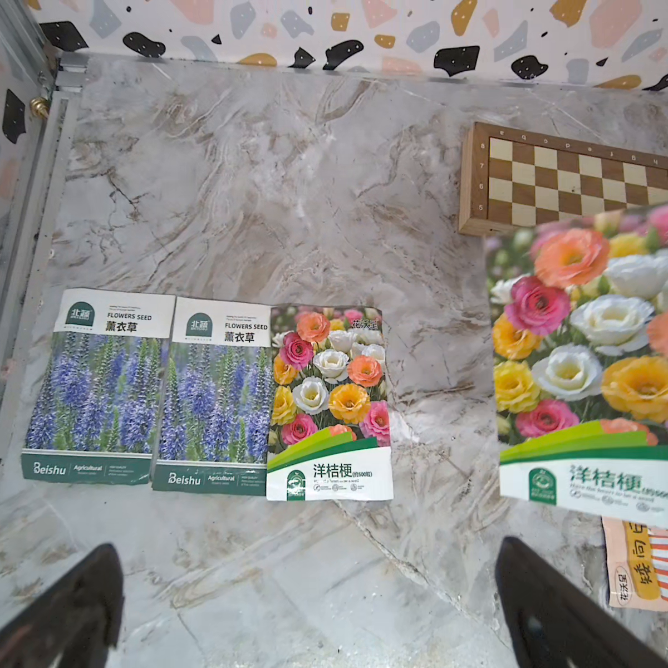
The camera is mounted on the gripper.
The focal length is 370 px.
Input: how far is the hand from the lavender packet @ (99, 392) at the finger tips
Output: Around 0.320 meters, I'd say.
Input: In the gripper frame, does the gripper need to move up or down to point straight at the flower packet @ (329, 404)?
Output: To aim directly at the flower packet @ (329, 404), the end effector must shift, in its own frame, down.
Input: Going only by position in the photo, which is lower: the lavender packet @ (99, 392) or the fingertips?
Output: In the photo, the fingertips appear lower than the lavender packet @ (99, 392).
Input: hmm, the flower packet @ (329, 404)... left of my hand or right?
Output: Pretty sure it's right.
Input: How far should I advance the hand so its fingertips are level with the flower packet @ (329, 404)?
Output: That'd be 0.234 meters.
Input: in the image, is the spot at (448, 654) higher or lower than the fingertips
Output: The spot at (448, 654) is lower in the image.
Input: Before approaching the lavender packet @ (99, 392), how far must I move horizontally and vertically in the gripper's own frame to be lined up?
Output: Move the gripper 0.196 meters to the left and 0.104 meters down.
